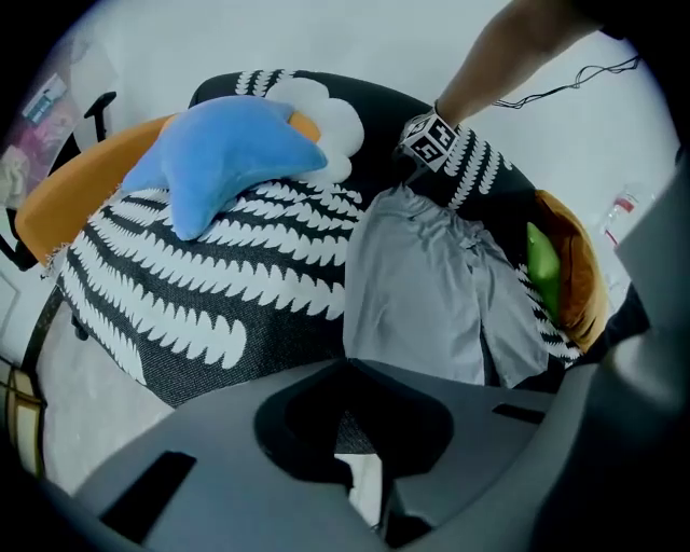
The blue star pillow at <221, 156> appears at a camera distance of 0.150m.
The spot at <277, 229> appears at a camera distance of 0.201m.
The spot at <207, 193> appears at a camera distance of 0.155m.
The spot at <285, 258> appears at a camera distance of 0.177m.
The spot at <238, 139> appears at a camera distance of 0.155m.
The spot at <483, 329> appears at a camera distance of 0.199m.
